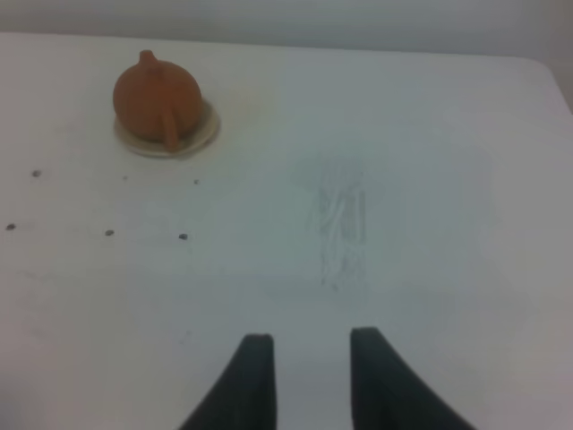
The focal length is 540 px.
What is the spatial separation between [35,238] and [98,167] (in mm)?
99

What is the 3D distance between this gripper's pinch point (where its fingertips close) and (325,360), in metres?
0.300

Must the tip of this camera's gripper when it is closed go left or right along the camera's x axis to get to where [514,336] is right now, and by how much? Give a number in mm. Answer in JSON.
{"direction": "right", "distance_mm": 41}

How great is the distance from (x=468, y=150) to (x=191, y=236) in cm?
30.7

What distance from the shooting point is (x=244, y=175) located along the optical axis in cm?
54.5

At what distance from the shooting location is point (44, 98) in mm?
623

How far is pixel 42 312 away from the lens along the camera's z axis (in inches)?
17.00

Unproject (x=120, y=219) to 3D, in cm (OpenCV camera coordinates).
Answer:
(-15.3, 0.2, 50.1)

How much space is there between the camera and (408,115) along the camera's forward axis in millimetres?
623

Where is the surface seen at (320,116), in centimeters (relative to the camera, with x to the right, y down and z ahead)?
(3.7, -11.4, 61.6)

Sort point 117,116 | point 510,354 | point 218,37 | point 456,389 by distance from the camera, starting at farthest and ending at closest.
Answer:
point 218,37
point 117,116
point 456,389
point 510,354

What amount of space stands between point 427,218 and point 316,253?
115 mm

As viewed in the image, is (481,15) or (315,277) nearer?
(315,277)

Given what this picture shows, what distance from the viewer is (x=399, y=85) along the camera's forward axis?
66.4 centimetres

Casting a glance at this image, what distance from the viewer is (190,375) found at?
398mm

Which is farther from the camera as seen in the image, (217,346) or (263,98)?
(263,98)

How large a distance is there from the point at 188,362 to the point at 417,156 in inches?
12.54

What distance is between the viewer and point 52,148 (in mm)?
564

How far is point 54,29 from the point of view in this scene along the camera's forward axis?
0.770m

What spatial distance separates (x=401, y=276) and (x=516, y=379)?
0.367 metres

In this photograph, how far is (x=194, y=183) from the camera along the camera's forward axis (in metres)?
0.535

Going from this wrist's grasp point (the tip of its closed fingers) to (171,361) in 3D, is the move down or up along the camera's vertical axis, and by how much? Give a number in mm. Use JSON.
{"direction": "down", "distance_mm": 77}

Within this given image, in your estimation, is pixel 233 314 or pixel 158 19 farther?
pixel 158 19

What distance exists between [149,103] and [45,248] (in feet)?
0.564

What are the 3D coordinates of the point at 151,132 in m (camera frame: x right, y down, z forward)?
(-0.139, -0.086, 0.557)

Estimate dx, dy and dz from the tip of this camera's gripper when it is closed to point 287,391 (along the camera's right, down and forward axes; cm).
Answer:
(-0.3, 9.5, 27.2)

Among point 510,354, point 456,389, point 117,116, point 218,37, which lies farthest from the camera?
point 218,37
